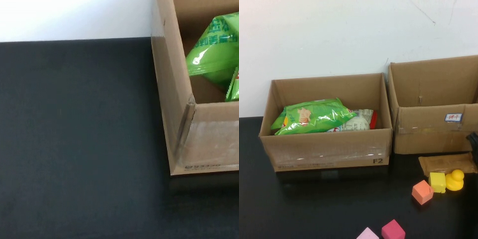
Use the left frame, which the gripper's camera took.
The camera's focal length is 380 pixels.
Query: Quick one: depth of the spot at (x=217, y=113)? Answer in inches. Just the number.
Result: 12.5
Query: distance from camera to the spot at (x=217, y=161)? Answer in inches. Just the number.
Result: 15.8
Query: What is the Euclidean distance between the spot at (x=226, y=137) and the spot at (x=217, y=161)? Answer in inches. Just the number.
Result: 2.1
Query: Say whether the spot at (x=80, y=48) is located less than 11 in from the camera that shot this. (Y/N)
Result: N
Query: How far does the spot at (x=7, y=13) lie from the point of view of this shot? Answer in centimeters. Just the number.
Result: 51.0
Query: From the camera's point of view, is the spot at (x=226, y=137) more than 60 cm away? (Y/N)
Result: N
